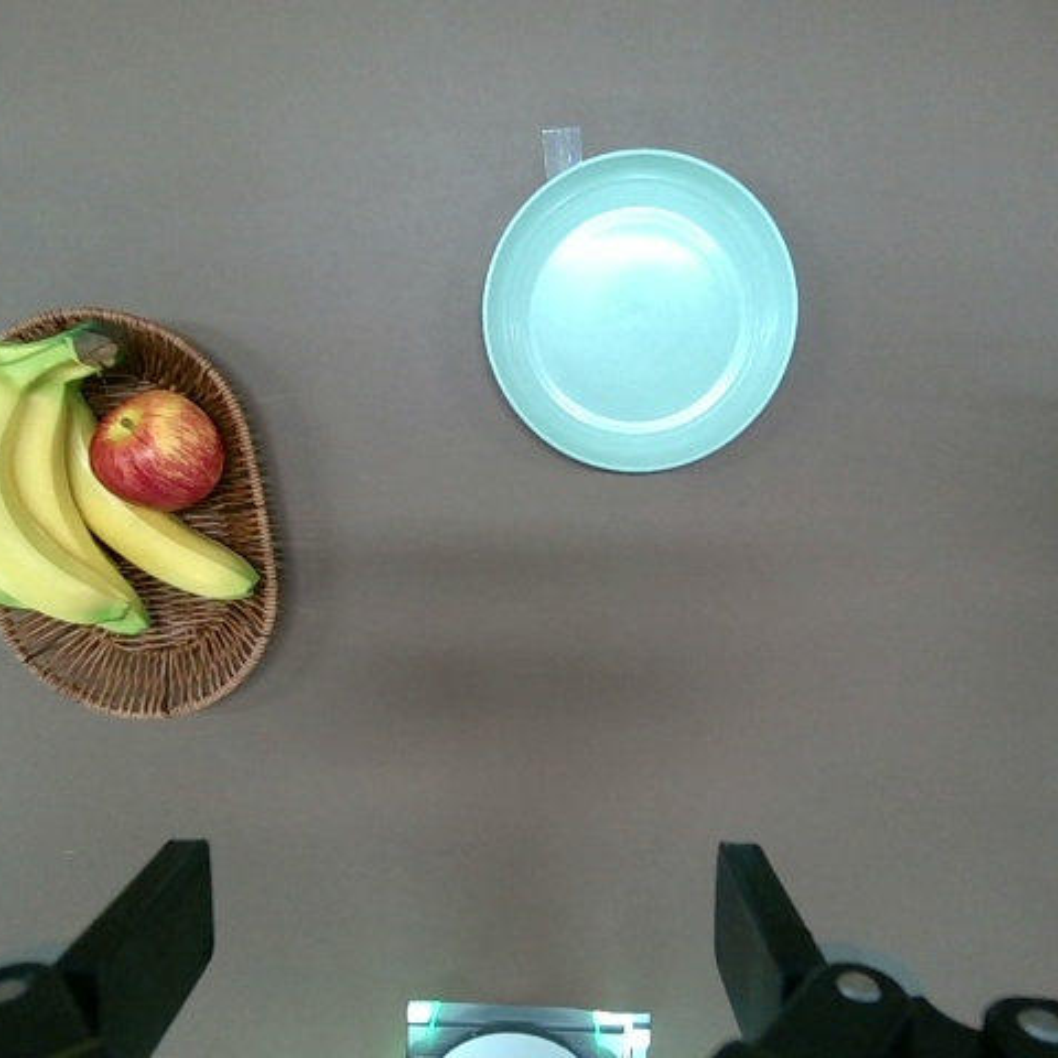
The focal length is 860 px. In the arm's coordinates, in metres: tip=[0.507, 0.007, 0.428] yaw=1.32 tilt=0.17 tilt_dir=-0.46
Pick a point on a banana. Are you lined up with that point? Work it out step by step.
Banana: pixel (148, 538)
Spot straight below the gripper: (526, 472)
Error right in the picture ≈ -0.240 m
Error up in the picture ≈ -0.029 m
Picture right, in the arm's axes = (cos(yaw), sin(yaw)) = (cos(1.32), sin(1.32)) = (0.248, 0.969)
Picture up, in the arm's axes = (-sin(yaw), cos(yaw)) = (-0.969, 0.248)
Move = error right × picture right + error up × picture up = -0.240 × (0.248, 0.969) + (-0.029) × (-0.969, 0.248) = (-0.031, -0.240) m
New position = tip + move = (0.507, 0.007) + (-0.031, -0.240) = (0.476, -0.233) m
Length of the move = √((-0.031)² + (-0.240)²) = 0.242 m
Lined up (within 0.02 m)? 0.242 ≥ 0.02, so no
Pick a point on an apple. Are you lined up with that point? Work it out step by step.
Apple: pixel (157, 450)
Spot straight below the gripper: (526, 472)
Error right in the picture ≈ -0.218 m
Error up in the picture ≈ 0.031 m
Picture right, in the arm's axes = (cos(yaw), sin(yaw)) = (cos(1.32), sin(1.32)) = (0.248, 0.969)
Picture up, in the arm's axes = (-sin(yaw), cos(yaw)) = (-0.969, 0.248)
Move = error right × picture right + error up × picture up = -0.218 × (0.248, 0.969) + 0.031 × (-0.969, 0.248) = (-0.084, -0.204) m
New position = tip + move = (0.507, 0.007) + (-0.084, -0.204) = (0.423, -0.197) m
Length of the move = √((-0.084)² + (-0.204)²) = 0.221 m
Lined up (within 0.02 m)? 0.221 ≥ 0.02, so no
